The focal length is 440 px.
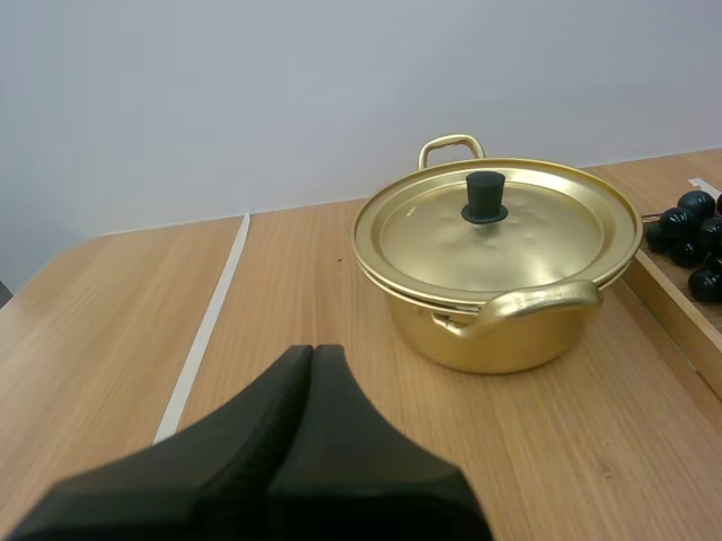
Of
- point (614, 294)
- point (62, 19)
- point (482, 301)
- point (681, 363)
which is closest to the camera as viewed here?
point (482, 301)

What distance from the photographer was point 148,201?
1.605ft

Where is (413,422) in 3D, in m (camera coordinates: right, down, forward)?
(0.025, 0.087, 0.249)

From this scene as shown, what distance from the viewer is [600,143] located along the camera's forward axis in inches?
18.06

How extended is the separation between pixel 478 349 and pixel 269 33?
33.6cm

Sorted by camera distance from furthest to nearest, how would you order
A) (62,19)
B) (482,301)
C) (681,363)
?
1. (62,19)
2. (681,363)
3. (482,301)

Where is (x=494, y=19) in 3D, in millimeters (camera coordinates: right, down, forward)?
(113, -226, 393)

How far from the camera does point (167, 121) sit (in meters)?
0.437

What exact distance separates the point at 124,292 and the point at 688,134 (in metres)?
0.587

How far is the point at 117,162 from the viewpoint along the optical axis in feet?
1.514

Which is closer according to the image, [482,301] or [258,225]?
[482,301]

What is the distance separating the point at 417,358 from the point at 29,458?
24.6 cm

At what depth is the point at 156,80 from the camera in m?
0.414

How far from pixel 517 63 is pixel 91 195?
1.533 ft

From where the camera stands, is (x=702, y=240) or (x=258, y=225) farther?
(x=258, y=225)

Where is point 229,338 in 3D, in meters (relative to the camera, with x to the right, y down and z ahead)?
(-0.105, 0.053, 0.331)

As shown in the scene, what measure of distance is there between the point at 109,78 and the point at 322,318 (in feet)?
1.028

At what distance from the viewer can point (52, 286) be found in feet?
1.423

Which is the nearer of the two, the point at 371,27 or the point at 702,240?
the point at 702,240

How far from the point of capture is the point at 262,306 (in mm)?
359

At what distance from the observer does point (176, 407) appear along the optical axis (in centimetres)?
28.1

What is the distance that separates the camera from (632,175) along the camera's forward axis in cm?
45.5

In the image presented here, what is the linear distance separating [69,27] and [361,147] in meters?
0.283
